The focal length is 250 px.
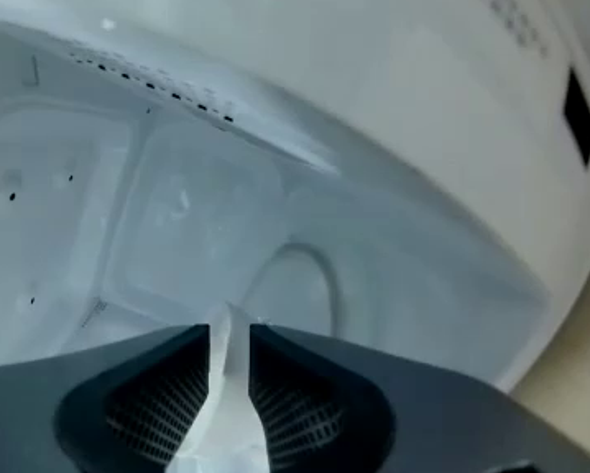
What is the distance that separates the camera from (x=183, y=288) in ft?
1.007

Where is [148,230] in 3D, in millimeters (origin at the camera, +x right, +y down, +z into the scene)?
(-176, -4, 267)

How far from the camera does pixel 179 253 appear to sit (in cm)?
29.0

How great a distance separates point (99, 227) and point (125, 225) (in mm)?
41

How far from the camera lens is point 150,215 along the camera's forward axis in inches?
10.28

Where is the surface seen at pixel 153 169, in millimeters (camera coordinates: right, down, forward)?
(-157, -74, 241)

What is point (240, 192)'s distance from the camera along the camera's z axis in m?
0.280

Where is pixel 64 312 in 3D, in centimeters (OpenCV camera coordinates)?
(-24.0, 9.4, 19.2)

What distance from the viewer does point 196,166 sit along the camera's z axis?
0.255 meters

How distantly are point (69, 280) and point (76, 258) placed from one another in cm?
2.6

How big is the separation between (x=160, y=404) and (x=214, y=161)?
24.1 centimetres

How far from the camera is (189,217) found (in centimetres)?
27.7

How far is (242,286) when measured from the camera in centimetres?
29.8

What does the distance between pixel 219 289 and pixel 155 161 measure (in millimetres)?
182

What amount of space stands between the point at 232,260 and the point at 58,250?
0.647ft

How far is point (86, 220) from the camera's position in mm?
185

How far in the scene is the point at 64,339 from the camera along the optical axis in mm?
194
